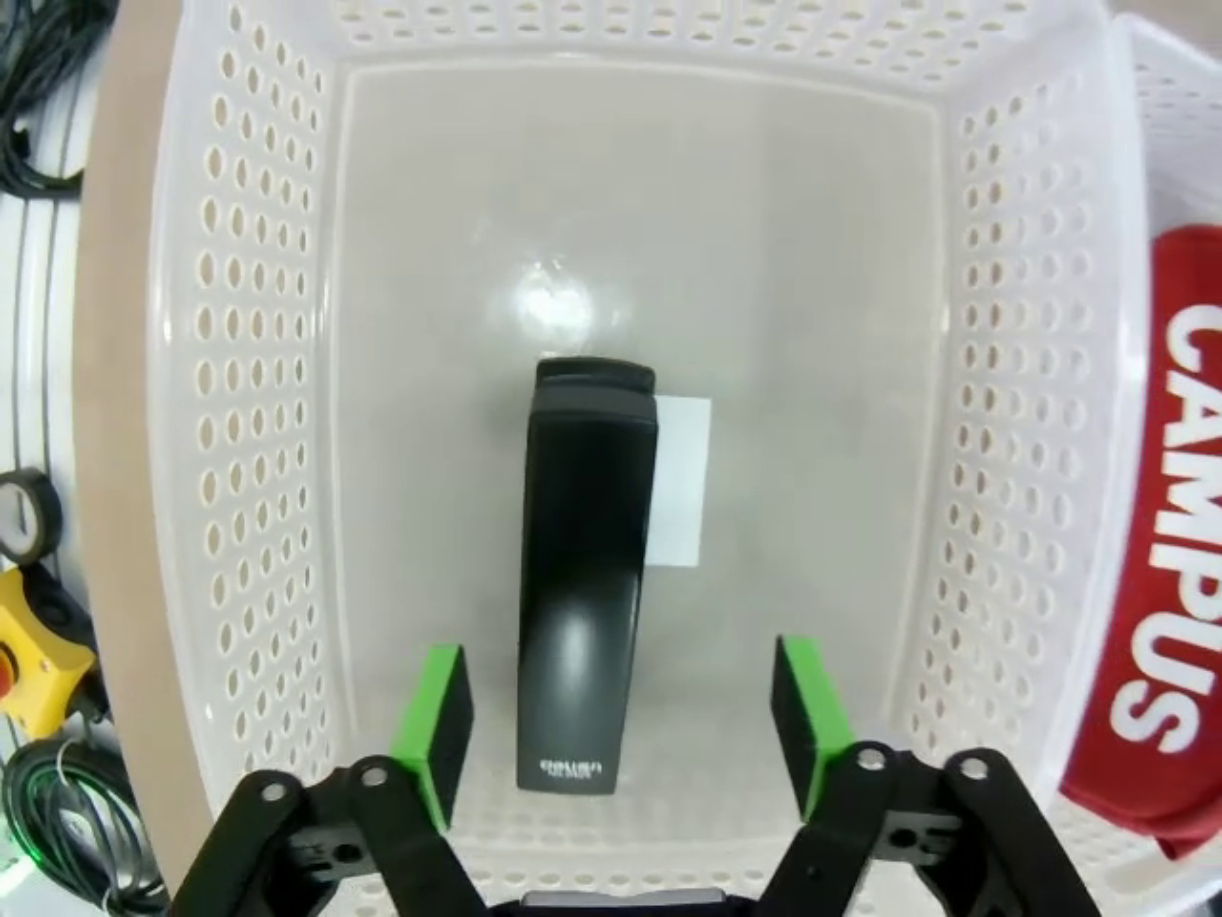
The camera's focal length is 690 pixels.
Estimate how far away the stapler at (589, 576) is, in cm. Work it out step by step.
True size ≈ 2.7 cm
Edge pixels: (522, 570), (639, 581)
Apparent size = sqrt((639 - 522)^2 + (581 - 570)^2) = 118 px
Distance = focal length * true size / apparent size = 690 * 2.7 / 118 = 15.8 cm
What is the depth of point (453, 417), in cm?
19.6
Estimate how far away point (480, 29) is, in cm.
16.1
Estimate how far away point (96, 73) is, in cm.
28.4
